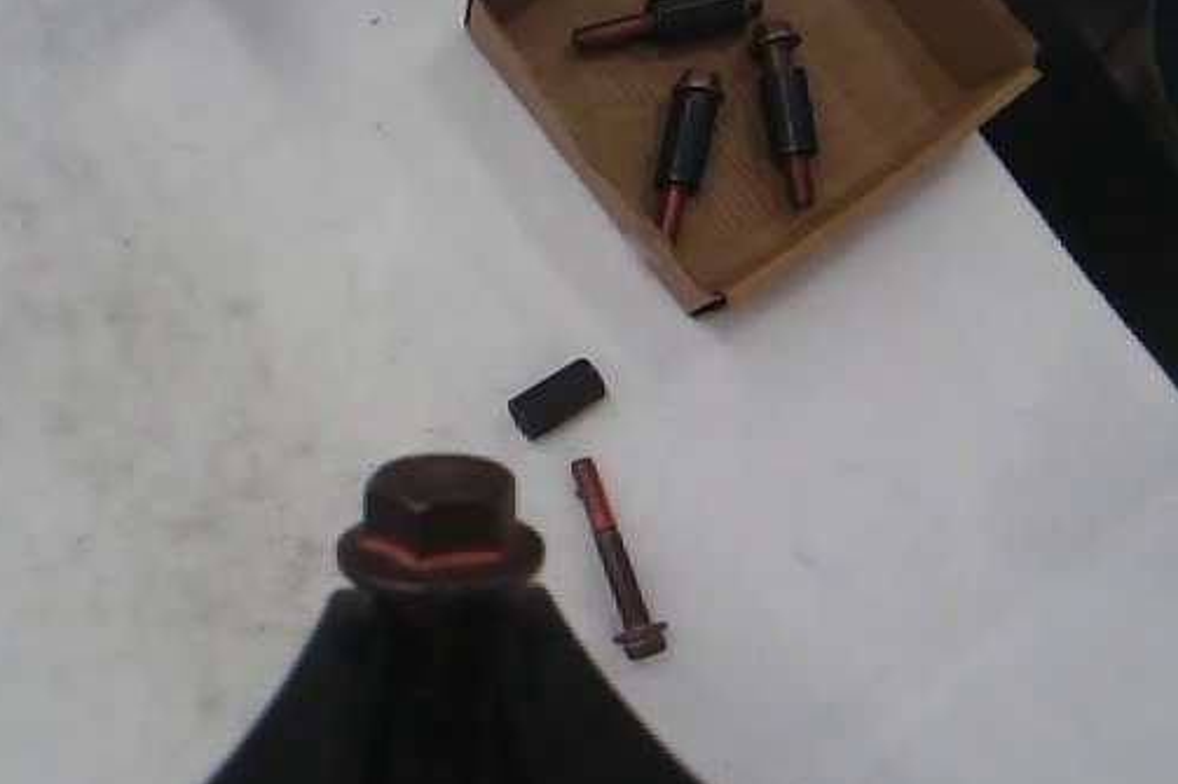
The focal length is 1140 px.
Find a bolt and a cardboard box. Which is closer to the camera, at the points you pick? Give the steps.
Bolt: pixel (645, 637), depth ~ 41.5 cm
Cardboard box: pixel (914, 52), depth ~ 46.7 cm
Depths: 41.5 < 46.7
Answer: bolt
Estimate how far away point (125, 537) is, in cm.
42.2
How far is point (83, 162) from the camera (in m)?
0.443
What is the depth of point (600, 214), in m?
0.451
